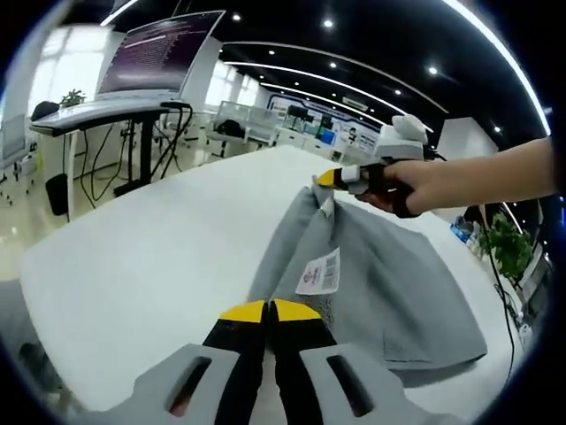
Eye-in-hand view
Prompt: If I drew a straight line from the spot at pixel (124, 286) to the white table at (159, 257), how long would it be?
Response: About 4.6 centimetres

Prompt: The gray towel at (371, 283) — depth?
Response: About 17.7 centimetres

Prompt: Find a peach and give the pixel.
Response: No peach in this image

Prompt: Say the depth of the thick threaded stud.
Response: Not in this picture

